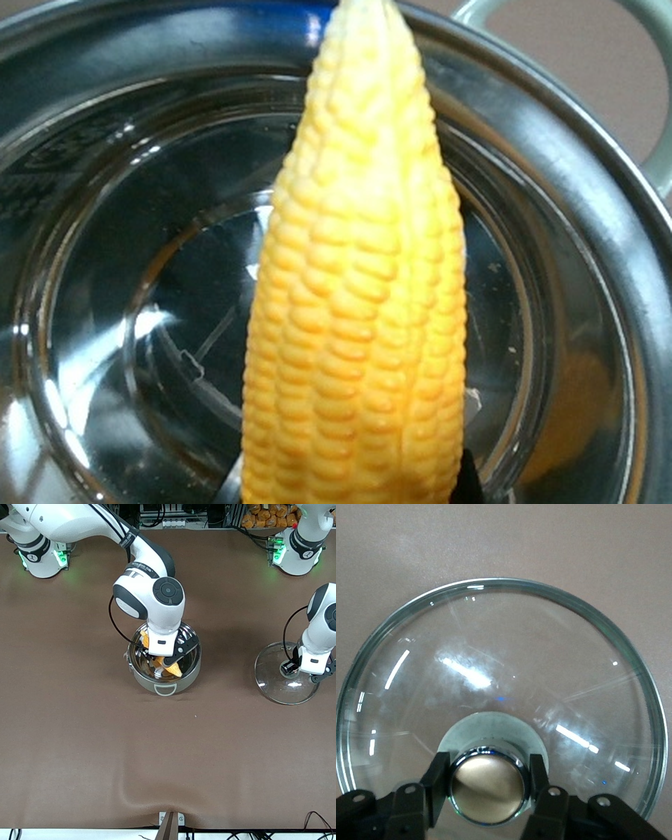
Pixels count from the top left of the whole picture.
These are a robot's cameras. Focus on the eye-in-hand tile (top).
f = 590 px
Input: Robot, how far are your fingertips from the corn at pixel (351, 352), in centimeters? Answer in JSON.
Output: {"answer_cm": 6.6}
